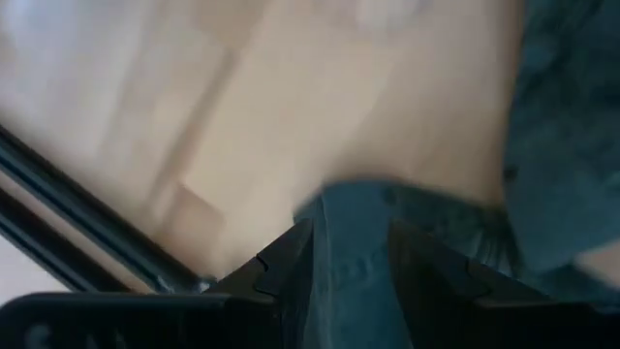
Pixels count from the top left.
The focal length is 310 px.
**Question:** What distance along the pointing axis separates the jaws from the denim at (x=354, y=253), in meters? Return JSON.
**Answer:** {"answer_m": 0.078}

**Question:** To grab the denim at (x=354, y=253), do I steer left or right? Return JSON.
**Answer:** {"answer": "right"}

